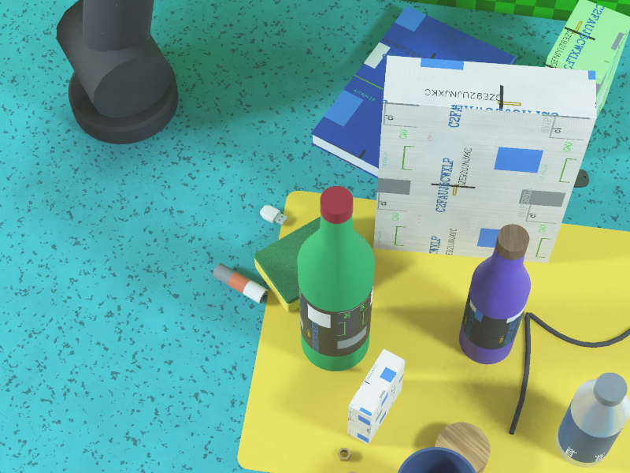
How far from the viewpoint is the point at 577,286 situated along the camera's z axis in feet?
4.51

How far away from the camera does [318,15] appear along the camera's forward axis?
1.57 meters

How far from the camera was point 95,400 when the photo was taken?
4.308 ft

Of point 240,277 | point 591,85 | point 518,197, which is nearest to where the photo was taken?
point 591,85

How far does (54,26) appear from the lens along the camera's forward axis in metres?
1.57

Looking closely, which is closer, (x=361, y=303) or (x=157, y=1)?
(x=361, y=303)

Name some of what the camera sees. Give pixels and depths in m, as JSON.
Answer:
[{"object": "cylinder", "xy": [466, 443], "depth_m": 1.256}, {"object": "bottle", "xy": [335, 287], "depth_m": 1.158}]

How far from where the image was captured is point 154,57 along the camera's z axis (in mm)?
1380

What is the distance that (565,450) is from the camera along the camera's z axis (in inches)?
49.57

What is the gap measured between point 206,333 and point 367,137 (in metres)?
0.31

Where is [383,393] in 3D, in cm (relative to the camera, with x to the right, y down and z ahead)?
(7.0, 16.0, 122.5)

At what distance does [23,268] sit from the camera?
4.575ft

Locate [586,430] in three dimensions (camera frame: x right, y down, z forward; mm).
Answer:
(267, 191, 1188)

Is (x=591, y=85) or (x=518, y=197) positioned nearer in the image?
(x=591, y=85)

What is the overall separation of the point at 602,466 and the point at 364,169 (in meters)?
0.44

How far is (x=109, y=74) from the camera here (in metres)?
1.36

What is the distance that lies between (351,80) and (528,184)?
331 millimetres

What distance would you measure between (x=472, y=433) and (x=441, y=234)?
0.23 m
